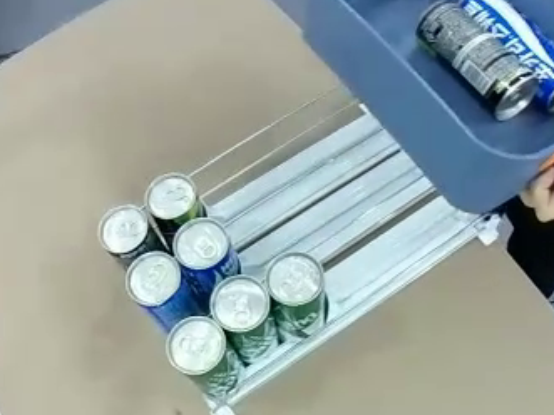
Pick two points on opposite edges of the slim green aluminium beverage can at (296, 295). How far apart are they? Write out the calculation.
Real span ≈ 4.7 cm
Opposite edges: (272, 299), (325, 292)
Apparent span = √((325 − 272)² + (299 − 292)²) = 53 px
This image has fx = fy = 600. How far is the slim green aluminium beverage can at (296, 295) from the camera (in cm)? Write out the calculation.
Distance from the camera = focal length × real span / apparent span = 600 × 4.7 / 53 = 53.2 cm
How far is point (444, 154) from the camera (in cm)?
44.2
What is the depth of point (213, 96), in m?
0.783
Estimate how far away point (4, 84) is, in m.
0.824
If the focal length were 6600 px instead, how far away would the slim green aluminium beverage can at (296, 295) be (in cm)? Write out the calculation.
Distance from the camera = focal length × real span / apparent span = 6600 × 4.7 / 53 = 585.3 cm
